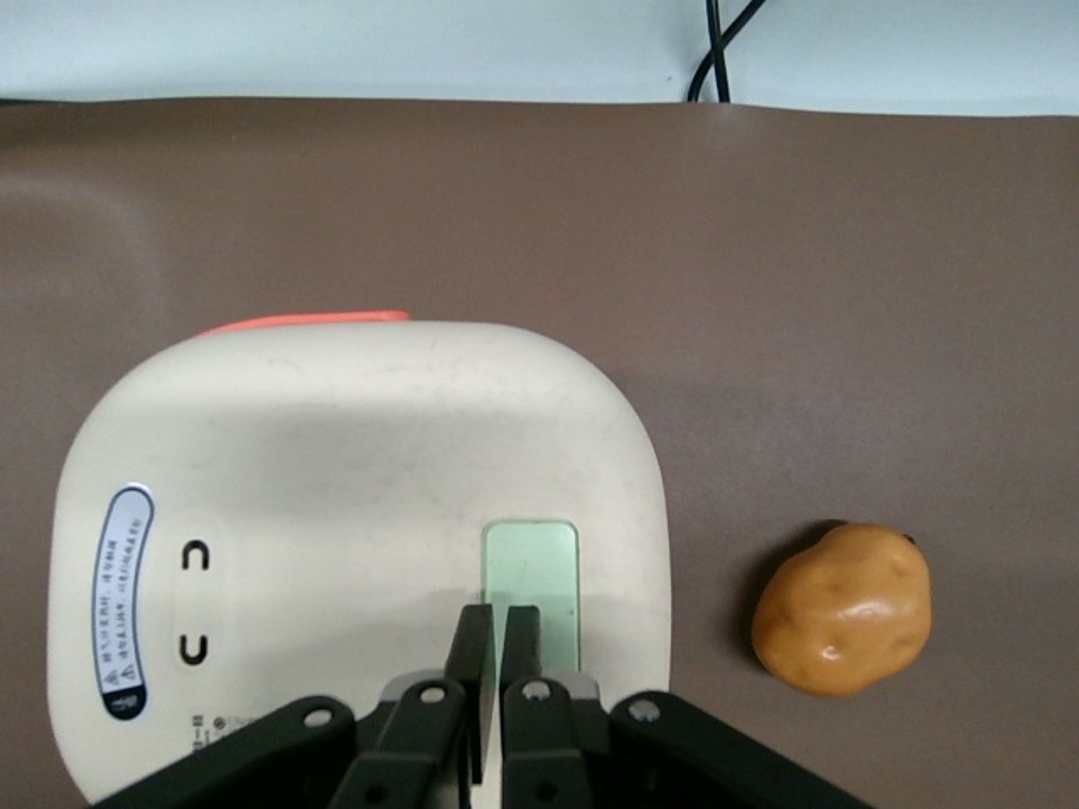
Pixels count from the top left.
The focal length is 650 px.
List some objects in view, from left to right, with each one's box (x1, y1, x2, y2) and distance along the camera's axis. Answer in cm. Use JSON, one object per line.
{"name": "white plastic appliance", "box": [47, 317, 671, 801], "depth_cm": 17.9}
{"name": "orange-brown potato", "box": [752, 524, 931, 696], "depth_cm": 29.2}

